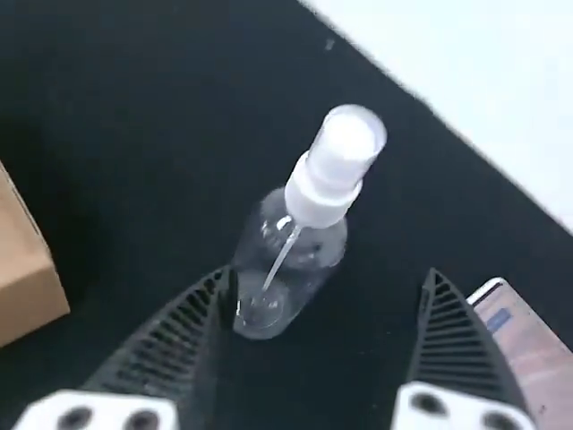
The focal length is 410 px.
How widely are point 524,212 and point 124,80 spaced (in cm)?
32.0

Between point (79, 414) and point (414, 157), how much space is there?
0.303 m

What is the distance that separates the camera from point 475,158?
346 millimetres

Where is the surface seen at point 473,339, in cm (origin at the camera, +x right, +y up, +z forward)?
(4.4, -3.0, 9.4)

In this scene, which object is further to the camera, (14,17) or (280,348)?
(14,17)

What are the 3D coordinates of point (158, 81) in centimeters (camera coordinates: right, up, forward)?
(-8.9, 9.3, 29.5)

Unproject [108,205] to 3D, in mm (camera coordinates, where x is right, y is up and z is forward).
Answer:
(-99, 3, 234)

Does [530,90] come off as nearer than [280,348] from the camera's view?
No

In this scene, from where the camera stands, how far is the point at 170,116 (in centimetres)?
28.1

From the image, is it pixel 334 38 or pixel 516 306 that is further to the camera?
pixel 334 38

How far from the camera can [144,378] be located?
0.284ft

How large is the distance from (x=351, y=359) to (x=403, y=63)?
31.3 centimetres

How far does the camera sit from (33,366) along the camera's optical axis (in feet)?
0.631

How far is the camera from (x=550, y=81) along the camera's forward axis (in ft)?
1.124

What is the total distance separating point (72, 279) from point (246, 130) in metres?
0.147

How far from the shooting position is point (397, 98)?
357 mm

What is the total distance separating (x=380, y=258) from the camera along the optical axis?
26.5 cm

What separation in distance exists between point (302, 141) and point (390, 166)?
2.92 inches

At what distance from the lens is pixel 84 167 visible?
0.800 ft

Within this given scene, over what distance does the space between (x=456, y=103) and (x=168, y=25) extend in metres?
0.276

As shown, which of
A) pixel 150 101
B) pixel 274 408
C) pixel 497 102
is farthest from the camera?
pixel 497 102

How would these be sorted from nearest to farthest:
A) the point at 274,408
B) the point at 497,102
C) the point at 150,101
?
the point at 274,408
the point at 150,101
the point at 497,102

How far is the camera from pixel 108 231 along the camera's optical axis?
226mm
